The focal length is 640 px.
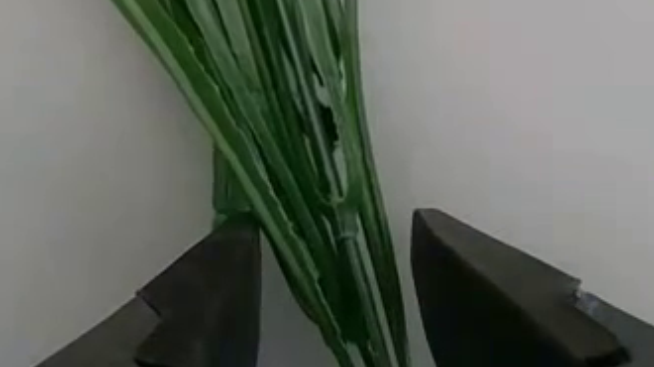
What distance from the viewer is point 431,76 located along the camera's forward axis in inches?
4.83

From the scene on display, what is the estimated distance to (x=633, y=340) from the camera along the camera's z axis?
0.066m

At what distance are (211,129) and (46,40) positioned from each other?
38 mm

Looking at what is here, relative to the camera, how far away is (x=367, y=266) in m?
0.116

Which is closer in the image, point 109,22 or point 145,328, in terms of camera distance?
point 145,328

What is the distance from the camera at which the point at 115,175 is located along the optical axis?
117 mm

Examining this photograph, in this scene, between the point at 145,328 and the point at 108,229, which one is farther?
the point at 108,229

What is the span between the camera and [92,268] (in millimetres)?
117

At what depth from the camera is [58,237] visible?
0.116 m

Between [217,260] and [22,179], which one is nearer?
[217,260]

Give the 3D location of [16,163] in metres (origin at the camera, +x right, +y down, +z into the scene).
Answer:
(-0.058, -0.004, 0.116)

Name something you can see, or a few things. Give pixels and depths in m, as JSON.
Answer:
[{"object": "red flower sprig", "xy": [248, 26], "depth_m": 0.109}]

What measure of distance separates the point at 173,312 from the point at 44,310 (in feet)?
0.198

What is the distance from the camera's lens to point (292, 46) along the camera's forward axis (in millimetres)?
111

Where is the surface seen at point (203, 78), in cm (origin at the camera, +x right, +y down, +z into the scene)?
(-2.2, -1.8, 10.9)

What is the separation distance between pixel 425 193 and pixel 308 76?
0.032 m

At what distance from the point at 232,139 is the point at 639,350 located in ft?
0.224

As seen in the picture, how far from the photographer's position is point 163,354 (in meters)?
0.060
